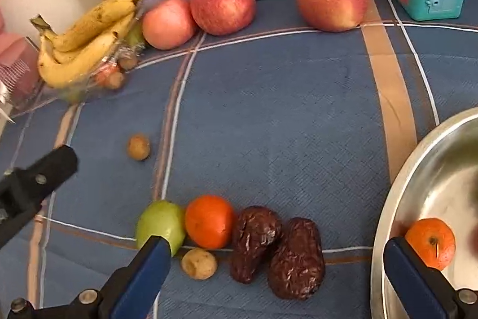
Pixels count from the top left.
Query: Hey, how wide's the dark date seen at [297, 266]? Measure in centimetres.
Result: roughly 3.2 cm
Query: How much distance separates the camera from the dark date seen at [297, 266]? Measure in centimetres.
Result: 15.6 cm from the camera.
